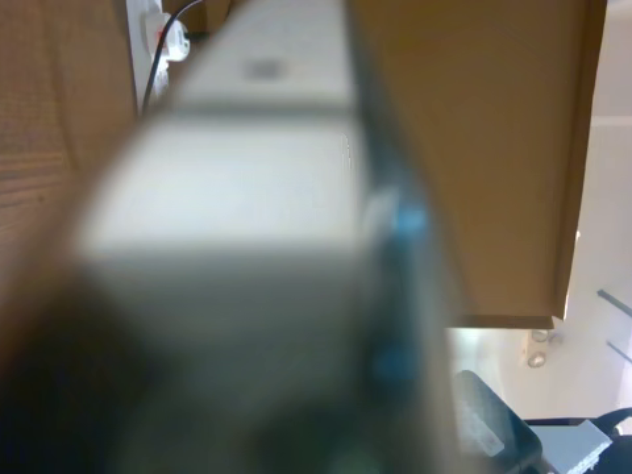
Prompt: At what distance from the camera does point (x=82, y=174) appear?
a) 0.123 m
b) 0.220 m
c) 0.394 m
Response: c

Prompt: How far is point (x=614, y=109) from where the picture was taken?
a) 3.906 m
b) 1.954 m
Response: b

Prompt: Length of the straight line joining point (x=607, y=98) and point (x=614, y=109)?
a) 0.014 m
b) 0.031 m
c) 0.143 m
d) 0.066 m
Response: d

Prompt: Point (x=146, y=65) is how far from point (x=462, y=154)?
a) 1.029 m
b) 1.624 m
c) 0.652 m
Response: c

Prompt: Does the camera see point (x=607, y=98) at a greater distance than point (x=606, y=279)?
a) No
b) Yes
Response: a

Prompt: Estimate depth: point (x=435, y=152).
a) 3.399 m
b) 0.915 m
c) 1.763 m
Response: b

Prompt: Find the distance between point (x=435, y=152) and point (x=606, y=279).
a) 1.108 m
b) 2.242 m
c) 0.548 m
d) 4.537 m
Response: b

